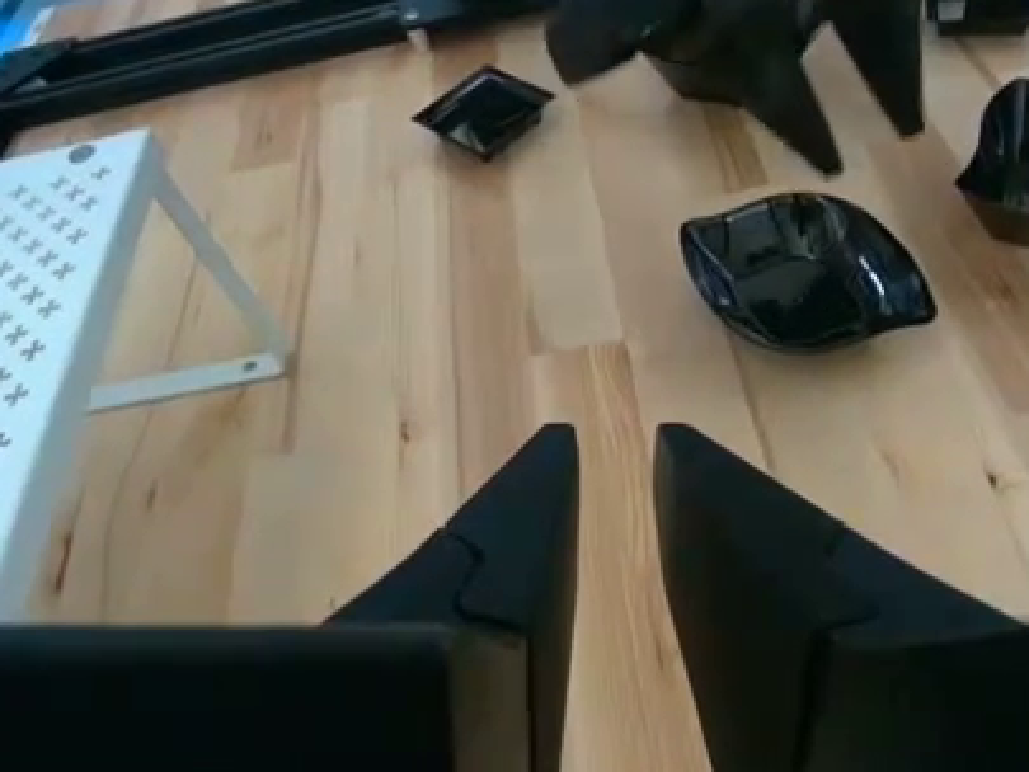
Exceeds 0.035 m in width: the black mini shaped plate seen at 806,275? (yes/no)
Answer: Yes.
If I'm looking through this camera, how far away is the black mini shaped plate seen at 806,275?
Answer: 0.348 m.
